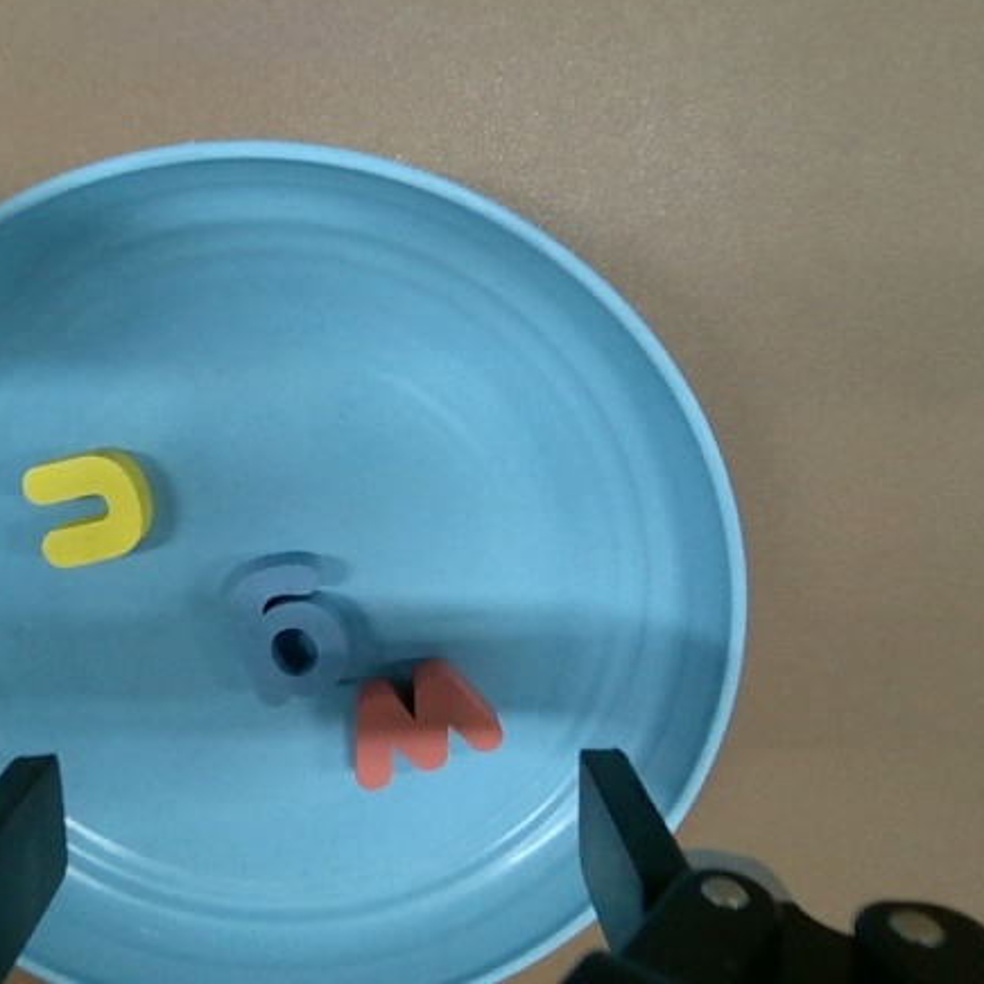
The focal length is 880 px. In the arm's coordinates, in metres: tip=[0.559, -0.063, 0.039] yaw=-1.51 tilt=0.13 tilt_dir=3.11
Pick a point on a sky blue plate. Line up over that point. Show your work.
Sky blue plate: at (354, 367)
Going straight down, the gripper lands at: (333, 675)
Gap right in the picture ~ 0.006 m
Gap up in the picture ~ 0.069 m
Picture right, in the arm's axes = (cos(yaw), sin(yaw)) = (cos(-1.51), sin(-1.51)) = (0.061, -0.998)
Picture up, in the arm's axes = (-sin(yaw), cos(yaw)) = (0.998, 0.061)
Move = gap right * picture right + gap up * picture up = 0.006 * (0.061, -0.998) + 0.069 * (0.998, 0.061) = (0.069, -0.002) m
Target = tip + move = (0.559, -0.063) + (0.069, -0.002) = (0.628, -0.065) m
Distance to move = sqrt(0.069**2 + (-0.002)**2) = 0.069 m
Lined up before moving (within 0.02 m)? 0.069 >= 0.02, so no
